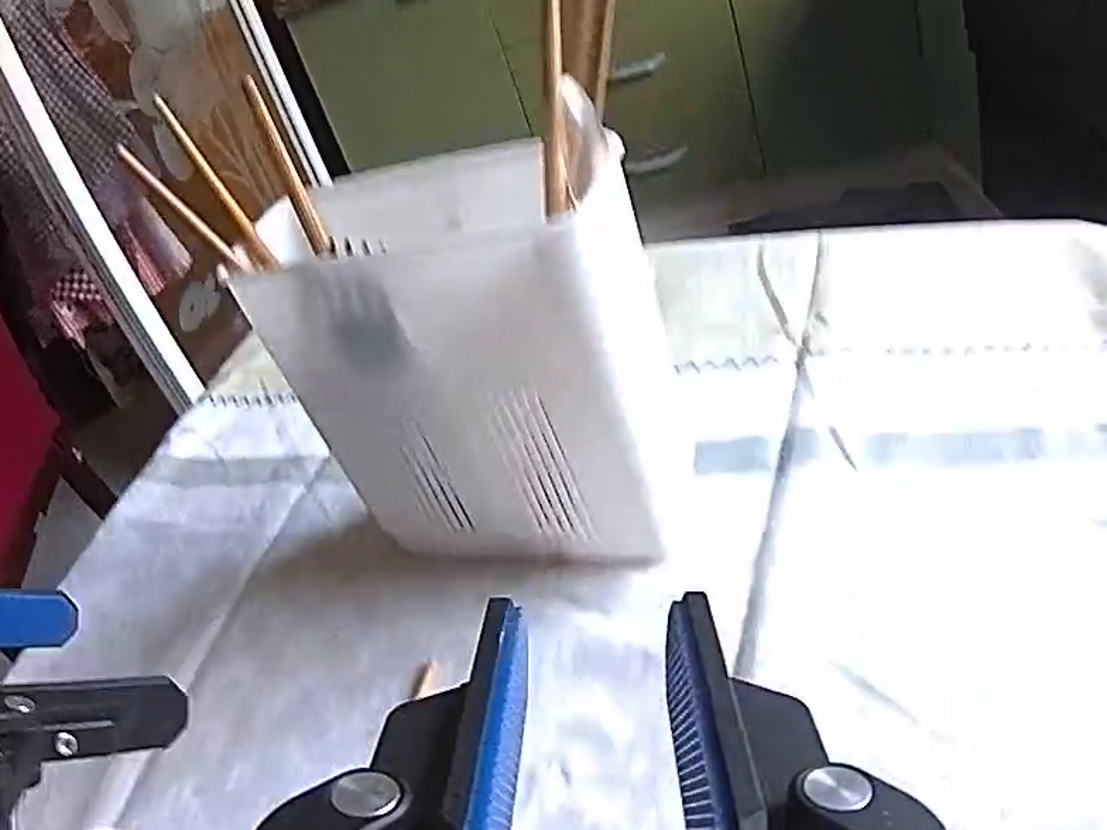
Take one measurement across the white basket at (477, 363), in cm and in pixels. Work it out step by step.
Real size ≈ 15.8 cm
Edges: (415, 163), (504, 552)
Size in the image = √((504 − 415)² + (552 − 163)²) = 399 px
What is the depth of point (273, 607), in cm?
37.9
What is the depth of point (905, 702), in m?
0.263
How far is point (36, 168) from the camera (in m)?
0.801
